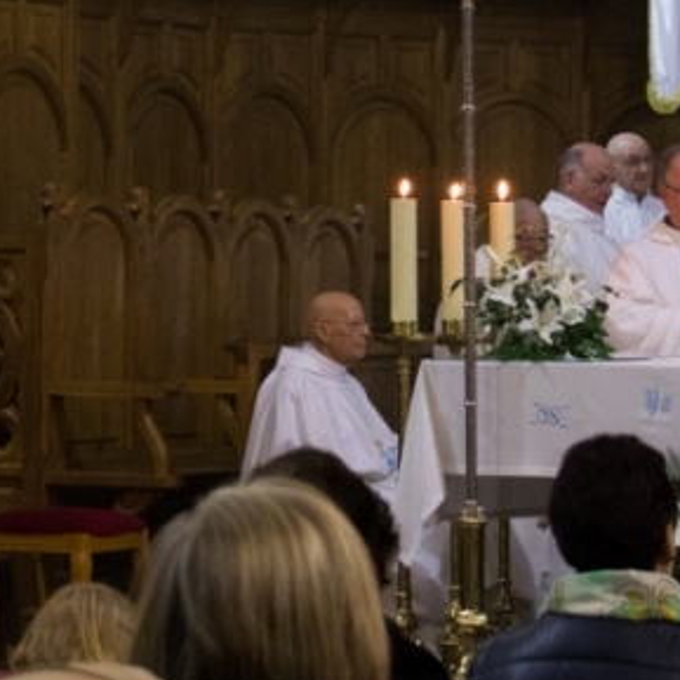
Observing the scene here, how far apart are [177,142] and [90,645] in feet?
59.7

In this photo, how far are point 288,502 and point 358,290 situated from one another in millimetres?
18147

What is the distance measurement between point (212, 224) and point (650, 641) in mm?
14252

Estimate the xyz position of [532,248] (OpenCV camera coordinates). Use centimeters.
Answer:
(74, -35, 1951)

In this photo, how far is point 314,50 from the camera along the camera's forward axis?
27040 millimetres

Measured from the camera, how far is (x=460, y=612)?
1321 cm

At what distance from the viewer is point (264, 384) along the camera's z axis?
58.6 ft

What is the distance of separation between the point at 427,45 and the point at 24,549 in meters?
11.2

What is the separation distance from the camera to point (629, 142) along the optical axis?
24092mm

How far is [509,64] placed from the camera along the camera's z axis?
92.8ft

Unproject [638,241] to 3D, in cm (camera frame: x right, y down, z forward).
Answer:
(106, -35, 1811)

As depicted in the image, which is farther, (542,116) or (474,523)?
(542,116)

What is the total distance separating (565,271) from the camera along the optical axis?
1577 cm

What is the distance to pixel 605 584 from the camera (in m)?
7.52

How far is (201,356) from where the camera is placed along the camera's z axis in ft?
70.4

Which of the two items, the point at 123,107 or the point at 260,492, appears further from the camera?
the point at 123,107

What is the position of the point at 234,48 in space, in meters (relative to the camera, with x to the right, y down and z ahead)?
(-0.55, -1.50, 26.30)

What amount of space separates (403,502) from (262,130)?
11224 mm

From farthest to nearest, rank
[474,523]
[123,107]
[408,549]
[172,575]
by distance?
[123,107], [408,549], [474,523], [172,575]

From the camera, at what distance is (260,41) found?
1048 inches

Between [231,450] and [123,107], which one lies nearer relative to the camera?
[231,450]

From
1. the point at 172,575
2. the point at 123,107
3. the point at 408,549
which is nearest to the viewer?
the point at 172,575

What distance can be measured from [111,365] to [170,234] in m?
1.09
